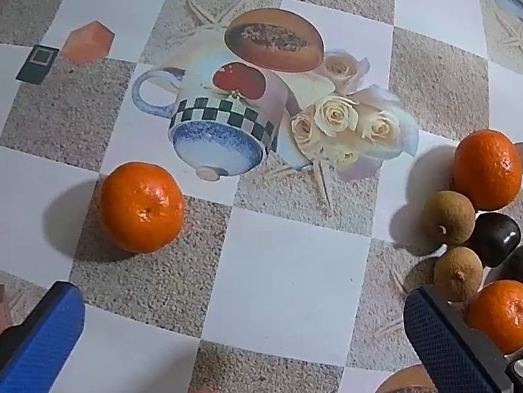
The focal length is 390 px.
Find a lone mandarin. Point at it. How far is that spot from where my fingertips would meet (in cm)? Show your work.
Where the fingertips would meet: pixel (239, 272), depth: about 13.1 cm
Lone mandarin: pixel (142, 206), depth: about 14.5 cm
Ahead = object depth - fingertip depth = 14.5 - 13.1 = 1.4 cm
Right of the fingertips: about -3.8 cm
Down from the fingertips: about -2.1 cm
Distance = sqrt(ahead^2 + right^2 + down^2) = sqrt(1.4^2 + (-3.8)^2 + (-2.1)^2) = 4.6 cm
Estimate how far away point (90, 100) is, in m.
0.189
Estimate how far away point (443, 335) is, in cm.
8.3
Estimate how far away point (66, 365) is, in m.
0.152
